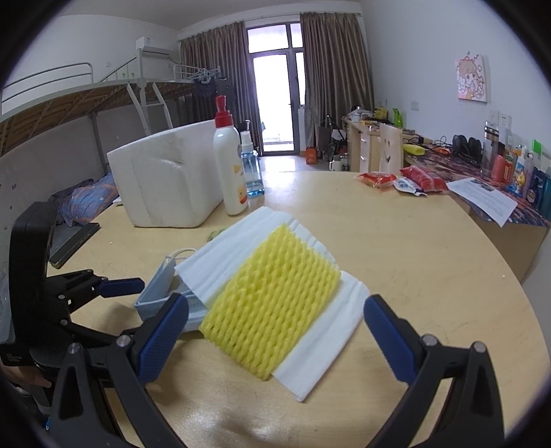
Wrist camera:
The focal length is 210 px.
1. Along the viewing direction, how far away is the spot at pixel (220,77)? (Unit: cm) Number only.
277.5
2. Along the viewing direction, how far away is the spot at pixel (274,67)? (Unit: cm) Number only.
282.2
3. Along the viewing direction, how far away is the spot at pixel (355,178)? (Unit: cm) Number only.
46.3
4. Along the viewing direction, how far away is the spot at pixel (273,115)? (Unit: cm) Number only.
334.9
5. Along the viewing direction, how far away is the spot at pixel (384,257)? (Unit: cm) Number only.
23.7
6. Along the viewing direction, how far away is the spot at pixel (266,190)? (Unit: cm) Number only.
43.4
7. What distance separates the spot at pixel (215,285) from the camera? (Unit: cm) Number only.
16.1
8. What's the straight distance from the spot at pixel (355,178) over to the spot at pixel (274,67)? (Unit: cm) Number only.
363.5
